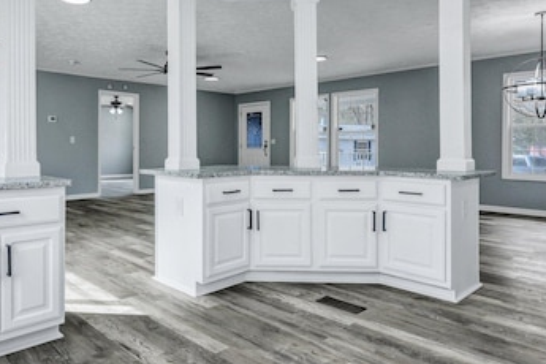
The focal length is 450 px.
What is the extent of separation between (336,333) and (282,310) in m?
0.41

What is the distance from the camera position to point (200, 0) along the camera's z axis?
4.06 m

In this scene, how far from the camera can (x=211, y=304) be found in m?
2.97

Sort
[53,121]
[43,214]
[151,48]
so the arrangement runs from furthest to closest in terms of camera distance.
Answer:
[53,121] > [151,48] > [43,214]

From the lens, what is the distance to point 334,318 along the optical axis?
2833 mm

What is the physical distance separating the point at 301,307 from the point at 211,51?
172 inches

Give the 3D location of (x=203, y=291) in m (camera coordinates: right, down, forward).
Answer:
(-0.50, 0.76, 3.15)

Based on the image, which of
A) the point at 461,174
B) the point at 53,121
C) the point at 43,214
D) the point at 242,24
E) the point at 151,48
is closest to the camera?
the point at 43,214

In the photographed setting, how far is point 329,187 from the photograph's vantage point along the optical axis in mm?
3459

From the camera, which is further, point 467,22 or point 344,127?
point 344,127

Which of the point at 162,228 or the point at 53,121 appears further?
the point at 53,121

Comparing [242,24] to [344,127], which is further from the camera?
[344,127]

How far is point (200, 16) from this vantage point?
460cm

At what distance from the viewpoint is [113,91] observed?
8.37 metres

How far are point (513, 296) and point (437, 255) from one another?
24.1 inches

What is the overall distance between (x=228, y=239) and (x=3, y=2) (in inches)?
83.0

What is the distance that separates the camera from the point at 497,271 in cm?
406

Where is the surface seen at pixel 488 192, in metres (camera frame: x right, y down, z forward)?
(3.29, 0.12, 7.58)

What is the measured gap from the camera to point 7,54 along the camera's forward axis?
2194mm

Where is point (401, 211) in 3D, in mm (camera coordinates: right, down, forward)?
(897, 198, 3420)

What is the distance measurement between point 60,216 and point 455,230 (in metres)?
2.53

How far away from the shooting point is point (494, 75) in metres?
7.30

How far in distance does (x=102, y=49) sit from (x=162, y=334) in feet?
15.6
